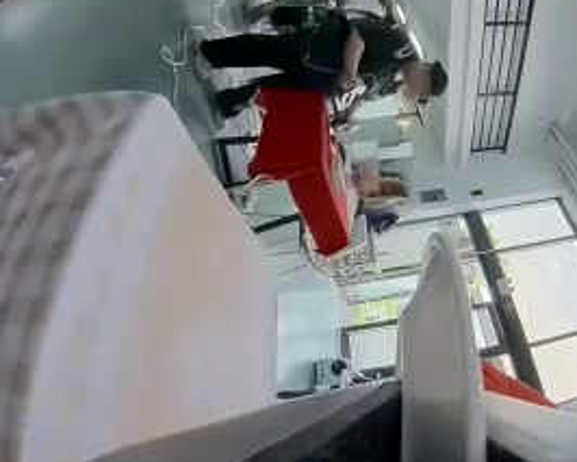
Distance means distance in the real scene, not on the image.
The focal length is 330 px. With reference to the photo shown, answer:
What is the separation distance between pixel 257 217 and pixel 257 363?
1.980 m

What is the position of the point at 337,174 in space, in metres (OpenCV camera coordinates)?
(0.263, -0.316, 1.823)

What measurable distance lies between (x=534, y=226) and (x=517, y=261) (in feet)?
2.720

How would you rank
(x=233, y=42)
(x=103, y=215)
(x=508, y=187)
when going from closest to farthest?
1. (x=103, y=215)
2. (x=233, y=42)
3. (x=508, y=187)

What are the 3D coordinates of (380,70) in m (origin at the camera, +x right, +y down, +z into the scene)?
(0.488, -0.940, 1.736)

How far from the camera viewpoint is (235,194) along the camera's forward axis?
233.2 cm

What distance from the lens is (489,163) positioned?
5.126 m

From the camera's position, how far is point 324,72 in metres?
1.826

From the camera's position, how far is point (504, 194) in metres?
4.670

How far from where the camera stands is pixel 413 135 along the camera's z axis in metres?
6.088

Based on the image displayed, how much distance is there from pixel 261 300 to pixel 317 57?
1.514 meters

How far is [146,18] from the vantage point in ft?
4.881

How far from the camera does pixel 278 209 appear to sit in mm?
3287

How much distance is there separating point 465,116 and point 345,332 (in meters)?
3.924

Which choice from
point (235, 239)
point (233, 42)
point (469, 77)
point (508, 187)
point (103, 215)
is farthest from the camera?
point (508, 187)

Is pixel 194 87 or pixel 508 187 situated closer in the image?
pixel 194 87

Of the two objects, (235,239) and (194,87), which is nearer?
(235,239)

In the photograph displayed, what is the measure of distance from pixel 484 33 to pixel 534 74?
1264 millimetres

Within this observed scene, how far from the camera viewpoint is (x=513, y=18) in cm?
341.8

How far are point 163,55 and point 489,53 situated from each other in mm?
4589

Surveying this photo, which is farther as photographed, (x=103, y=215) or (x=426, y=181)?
(x=426, y=181)

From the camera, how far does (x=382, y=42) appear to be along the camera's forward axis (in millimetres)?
1664

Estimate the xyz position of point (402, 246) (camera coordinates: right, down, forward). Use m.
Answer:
(1.775, 0.255, 4.991)
